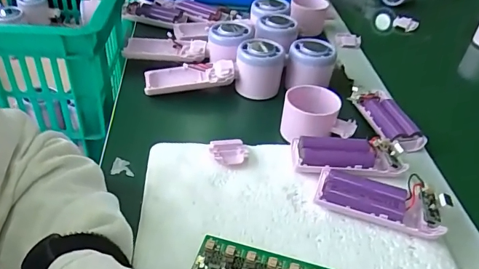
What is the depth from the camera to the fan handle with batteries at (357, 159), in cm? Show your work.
Edges: (292, 162), (408, 165)
True span parallel to the image plane ≈ 11.0 cm
Apparent span = √((408 - 292)² + (165 - 162)²) = 116 px
Focal length ≈ 410 px
Distance from the camera = focal length × true span / apparent span = 410 × 11.0 / 116 = 38.9 cm
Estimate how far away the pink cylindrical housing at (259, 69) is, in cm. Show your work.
Edges: (259, 38), (259, 100)
True span parallel to the image plane ≈ 7.6 cm
Apparent span = 100 - 38 = 62 px
Distance from the camera = focal length × true span / apparent span = 410 × 7.6 / 62 = 50.3 cm
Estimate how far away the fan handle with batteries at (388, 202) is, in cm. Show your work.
Edges: (316, 189), (447, 227)
True span parallel to the image plane ≈ 11.4 cm
Apparent span = √((447 - 316)² + (227 - 189)²) = 136 px
Distance from the camera = focal length × true span / apparent span = 410 × 11.4 / 136 = 34.4 cm
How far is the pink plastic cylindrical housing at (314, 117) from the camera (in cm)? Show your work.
Edges: (282, 113), (339, 113)
True span parallel to the image plane ≈ 6.1 cm
Apparent span = 339 - 282 = 57 px
Distance from the camera = focal length × true span / apparent span = 410 × 6.1 / 57 = 43.9 cm
